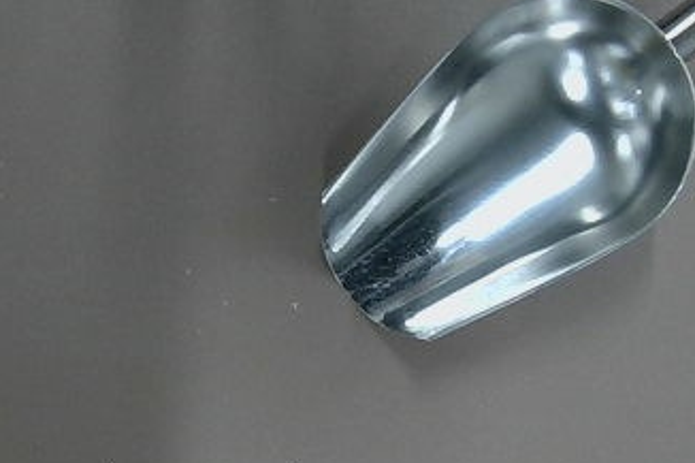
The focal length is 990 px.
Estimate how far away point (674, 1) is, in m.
0.406
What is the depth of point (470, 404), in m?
0.391
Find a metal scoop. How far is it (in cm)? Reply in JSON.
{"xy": [538, 150], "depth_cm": 37.3}
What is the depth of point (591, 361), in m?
0.396
